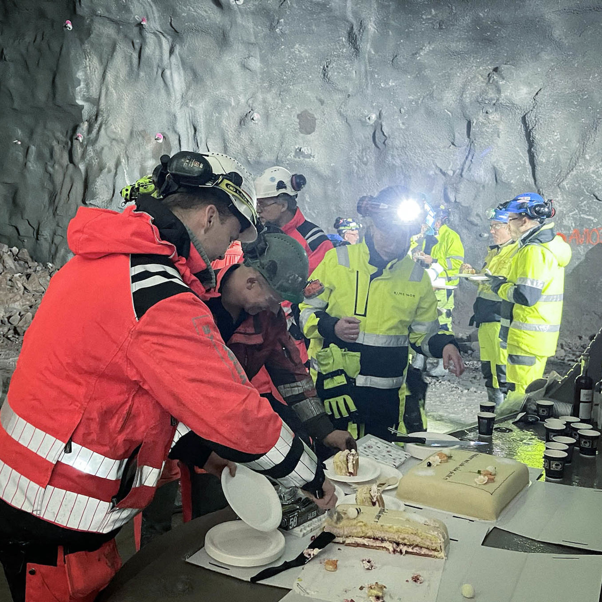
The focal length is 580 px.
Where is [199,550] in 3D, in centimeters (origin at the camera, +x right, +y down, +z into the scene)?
(-23, 56, 132)

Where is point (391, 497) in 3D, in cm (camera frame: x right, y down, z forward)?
(24, 53, 157)

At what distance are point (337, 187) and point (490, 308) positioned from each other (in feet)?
11.8

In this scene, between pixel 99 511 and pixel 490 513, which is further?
pixel 490 513

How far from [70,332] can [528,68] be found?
24.3ft

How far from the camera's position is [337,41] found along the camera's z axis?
25.1 ft

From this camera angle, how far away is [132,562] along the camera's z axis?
1.26 metres

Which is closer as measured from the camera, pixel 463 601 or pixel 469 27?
pixel 463 601

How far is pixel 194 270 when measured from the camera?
1440 mm

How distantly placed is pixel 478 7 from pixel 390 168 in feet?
7.29

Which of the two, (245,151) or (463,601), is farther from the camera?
(245,151)

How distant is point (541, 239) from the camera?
4.04 m

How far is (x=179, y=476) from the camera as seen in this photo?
7.63 ft

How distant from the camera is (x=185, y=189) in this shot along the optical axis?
1515mm

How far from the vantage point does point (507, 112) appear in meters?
7.27

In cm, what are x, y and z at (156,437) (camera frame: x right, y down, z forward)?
(-32, 30, 128)

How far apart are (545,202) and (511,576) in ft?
13.5

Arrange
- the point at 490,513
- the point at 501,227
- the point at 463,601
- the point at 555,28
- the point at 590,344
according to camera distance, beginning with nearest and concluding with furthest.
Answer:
the point at 463,601
the point at 490,513
the point at 590,344
the point at 501,227
the point at 555,28

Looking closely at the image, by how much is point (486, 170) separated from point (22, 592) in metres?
7.14

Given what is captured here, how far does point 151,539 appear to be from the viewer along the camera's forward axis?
2.67 m

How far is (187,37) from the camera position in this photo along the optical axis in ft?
24.7

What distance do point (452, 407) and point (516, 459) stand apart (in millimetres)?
3718

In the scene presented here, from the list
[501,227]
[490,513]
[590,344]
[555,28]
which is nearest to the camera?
[490,513]
